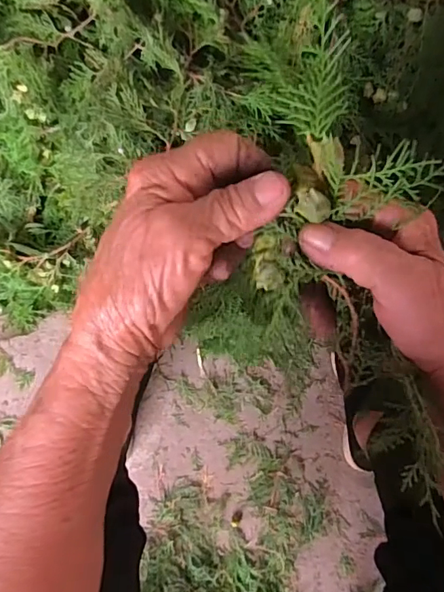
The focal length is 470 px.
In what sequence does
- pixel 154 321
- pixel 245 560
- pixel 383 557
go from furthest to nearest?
1. pixel 245 560
2. pixel 383 557
3. pixel 154 321

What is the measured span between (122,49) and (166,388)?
1.498 feet

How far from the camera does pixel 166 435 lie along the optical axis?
714 millimetres

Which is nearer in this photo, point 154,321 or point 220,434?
point 154,321

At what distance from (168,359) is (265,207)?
1.778 ft

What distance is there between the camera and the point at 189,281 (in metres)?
0.207

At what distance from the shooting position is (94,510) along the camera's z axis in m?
0.244

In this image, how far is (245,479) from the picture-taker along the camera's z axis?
0.711 meters

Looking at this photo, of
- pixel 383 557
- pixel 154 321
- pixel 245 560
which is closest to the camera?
pixel 154 321

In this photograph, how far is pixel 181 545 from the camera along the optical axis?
0.694 metres

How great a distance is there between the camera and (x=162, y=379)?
0.721 meters

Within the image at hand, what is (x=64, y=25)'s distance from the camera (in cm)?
60.0

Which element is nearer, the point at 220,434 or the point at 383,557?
the point at 383,557

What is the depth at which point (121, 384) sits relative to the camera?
0.224 m

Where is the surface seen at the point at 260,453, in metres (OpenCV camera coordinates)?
(0.062, 0.245, 0.717)

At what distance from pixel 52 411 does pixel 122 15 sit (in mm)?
526

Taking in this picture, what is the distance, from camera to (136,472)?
0.705 meters

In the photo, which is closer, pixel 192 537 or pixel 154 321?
pixel 154 321

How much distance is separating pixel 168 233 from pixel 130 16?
1.617 ft

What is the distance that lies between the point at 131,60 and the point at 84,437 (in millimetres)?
512

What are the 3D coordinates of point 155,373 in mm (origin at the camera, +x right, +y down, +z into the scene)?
(-95, 119, 720)

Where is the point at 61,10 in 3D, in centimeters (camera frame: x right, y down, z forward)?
(-18.7, -34.1, 60.0)

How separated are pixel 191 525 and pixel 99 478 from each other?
525 millimetres
